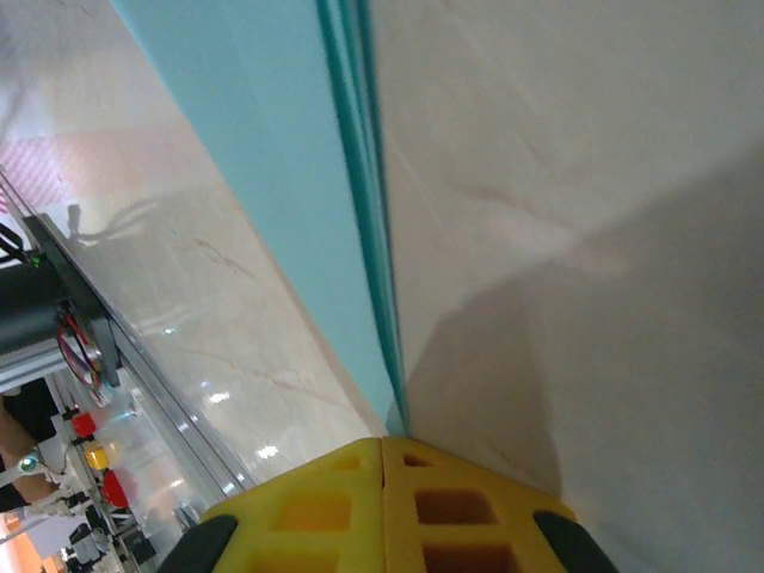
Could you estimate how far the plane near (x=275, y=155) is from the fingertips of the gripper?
Approx. 6.3 centimeters.

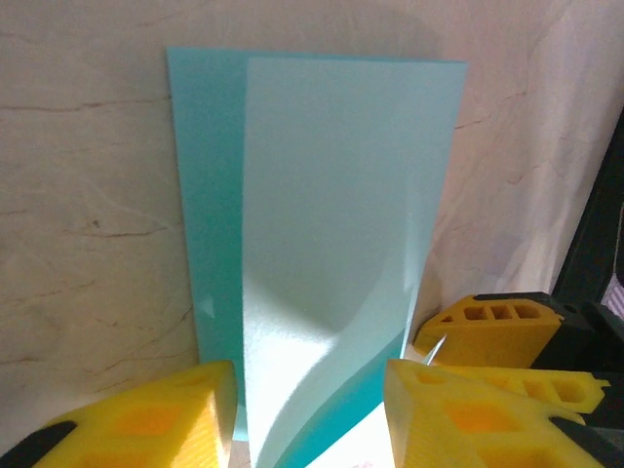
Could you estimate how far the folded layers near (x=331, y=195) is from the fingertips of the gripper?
Approx. 4.5 centimeters.

